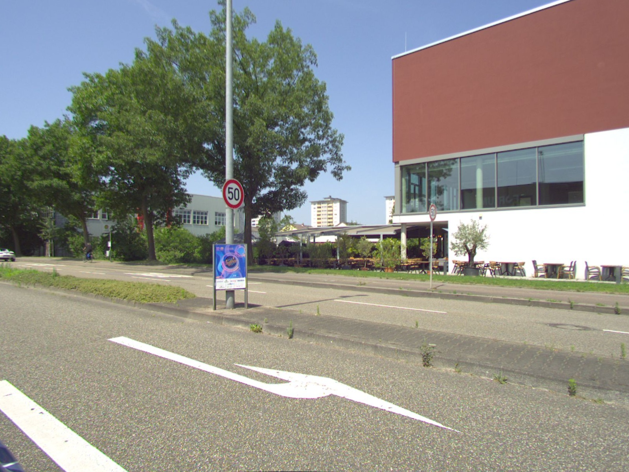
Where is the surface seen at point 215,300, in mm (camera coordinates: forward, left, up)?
(10266, 2633, -1655)

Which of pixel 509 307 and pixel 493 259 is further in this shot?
pixel 493 259

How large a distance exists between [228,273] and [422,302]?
13331 mm

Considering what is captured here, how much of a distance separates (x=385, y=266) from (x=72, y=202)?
99.5 ft

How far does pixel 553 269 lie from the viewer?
2145 centimetres

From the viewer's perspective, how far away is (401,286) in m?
15.4

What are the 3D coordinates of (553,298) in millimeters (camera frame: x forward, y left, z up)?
(12046, -7016, -1784)

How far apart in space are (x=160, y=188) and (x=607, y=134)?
27.0m

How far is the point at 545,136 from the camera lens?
2180cm

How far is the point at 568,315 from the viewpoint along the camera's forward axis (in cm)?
979

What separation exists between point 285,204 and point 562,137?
50.2ft

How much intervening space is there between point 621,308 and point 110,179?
35.6 metres

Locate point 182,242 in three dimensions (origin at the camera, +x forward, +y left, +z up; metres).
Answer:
(50.18, 17.25, -0.82)

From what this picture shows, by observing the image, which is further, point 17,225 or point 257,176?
point 17,225

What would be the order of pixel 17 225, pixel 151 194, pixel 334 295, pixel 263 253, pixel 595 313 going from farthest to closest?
pixel 17 225 → pixel 263 253 → pixel 151 194 → pixel 334 295 → pixel 595 313

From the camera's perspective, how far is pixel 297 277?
1912 centimetres

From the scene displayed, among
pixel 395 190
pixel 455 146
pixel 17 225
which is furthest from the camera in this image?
pixel 17 225

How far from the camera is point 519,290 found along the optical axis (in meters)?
13.8

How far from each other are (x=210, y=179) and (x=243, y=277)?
73.1 ft

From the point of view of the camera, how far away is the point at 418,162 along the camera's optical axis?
25889mm

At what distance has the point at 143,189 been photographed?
31522 mm

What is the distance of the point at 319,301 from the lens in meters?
10.9

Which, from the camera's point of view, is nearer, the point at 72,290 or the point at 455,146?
the point at 72,290
